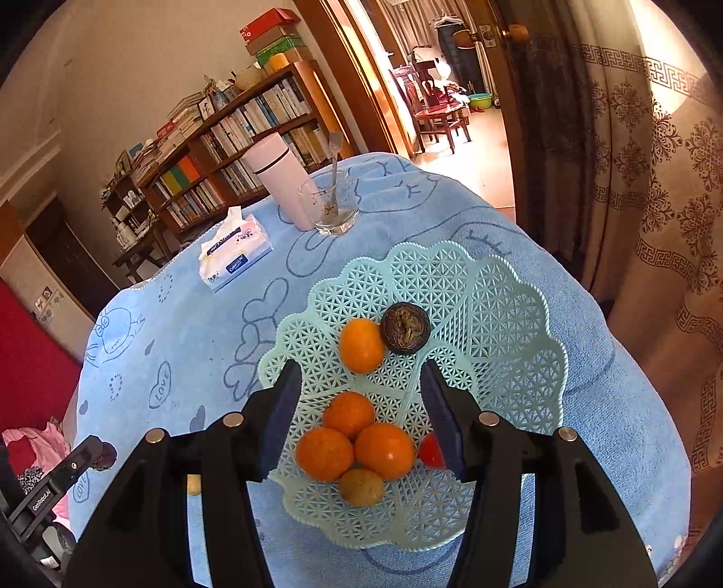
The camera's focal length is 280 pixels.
measured depth of the spot at 334,350: 24 cm
measured depth of the spot at 414,286: 23 cm
measured depth of the green basket at 519,325: 16 cm
measured depth of the small tan fruit at 360,488: 14 cm
measured depth of the red tomato at 429,452: 15 cm
measured depth of the round dark fruit at 404,327: 21 cm
